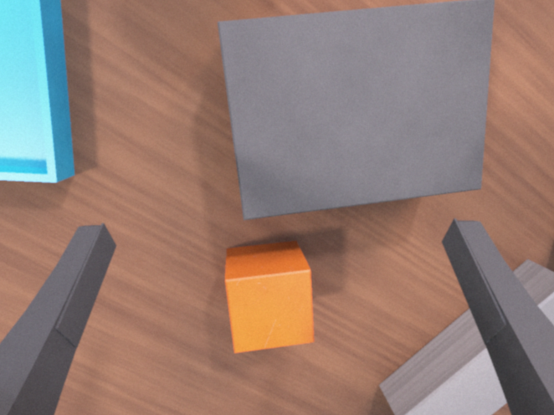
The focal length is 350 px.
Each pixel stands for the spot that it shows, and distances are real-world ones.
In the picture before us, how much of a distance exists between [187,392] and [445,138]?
247 mm

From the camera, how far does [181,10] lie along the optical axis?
7.70 inches

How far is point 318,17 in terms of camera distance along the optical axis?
15.6 centimetres

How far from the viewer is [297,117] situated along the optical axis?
166 millimetres

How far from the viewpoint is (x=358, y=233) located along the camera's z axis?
0.24 metres

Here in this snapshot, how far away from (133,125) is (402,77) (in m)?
0.15

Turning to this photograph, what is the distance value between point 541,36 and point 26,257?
0.35 metres

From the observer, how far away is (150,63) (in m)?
0.20

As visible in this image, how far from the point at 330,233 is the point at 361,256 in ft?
0.10

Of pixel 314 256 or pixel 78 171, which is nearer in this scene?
pixel 78 171

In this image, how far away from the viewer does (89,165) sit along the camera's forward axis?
211 mm

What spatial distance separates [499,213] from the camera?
254 millimetres

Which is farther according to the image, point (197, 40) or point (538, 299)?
point (538, 299)

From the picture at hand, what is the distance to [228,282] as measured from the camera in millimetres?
190

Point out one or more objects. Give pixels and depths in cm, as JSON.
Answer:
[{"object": "block", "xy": [464, 367], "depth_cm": 24.1}, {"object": "cube", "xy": [269, 296], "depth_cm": 19.6}, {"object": "box", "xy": [357, 105], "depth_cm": 16.8}]

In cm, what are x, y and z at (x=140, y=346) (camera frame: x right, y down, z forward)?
(-9.8, 10.0, 24.7)

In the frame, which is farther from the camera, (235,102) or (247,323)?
(247,323)

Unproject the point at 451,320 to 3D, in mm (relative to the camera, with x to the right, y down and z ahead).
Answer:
(136, 89, 274)
